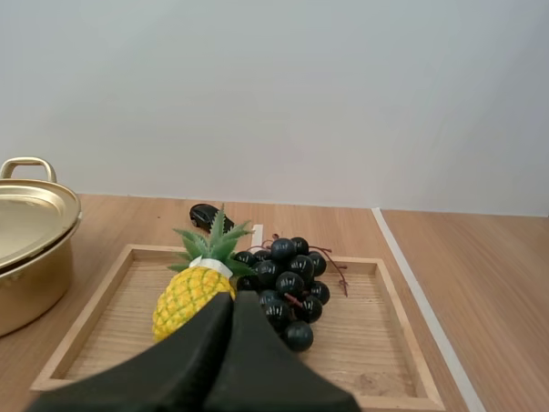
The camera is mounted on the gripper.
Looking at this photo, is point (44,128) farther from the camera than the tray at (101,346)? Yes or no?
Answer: yes
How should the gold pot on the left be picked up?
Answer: By its handles, keeping it level
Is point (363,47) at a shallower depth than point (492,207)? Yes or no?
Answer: yes
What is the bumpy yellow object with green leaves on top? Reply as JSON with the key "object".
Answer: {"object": "toy pineapple"}
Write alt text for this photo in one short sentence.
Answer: A toy pineapple and a bunch of dark grapes sit on a wooden tray beside a gold pot.
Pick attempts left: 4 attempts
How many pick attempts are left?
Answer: 4 attempts
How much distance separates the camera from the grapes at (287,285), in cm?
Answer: 26.0cm
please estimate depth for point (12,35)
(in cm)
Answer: 40.4cm
